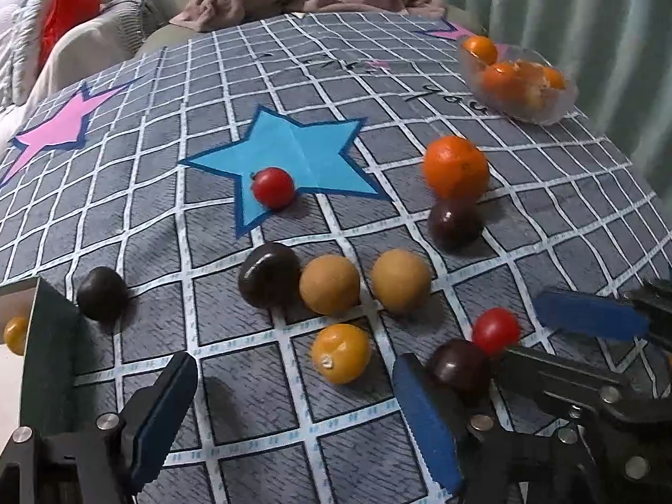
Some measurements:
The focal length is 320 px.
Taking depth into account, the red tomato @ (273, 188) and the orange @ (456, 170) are 9.5 cm apart.
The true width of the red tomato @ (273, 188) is 2.1 cm.
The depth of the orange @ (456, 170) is 14.2 cm.
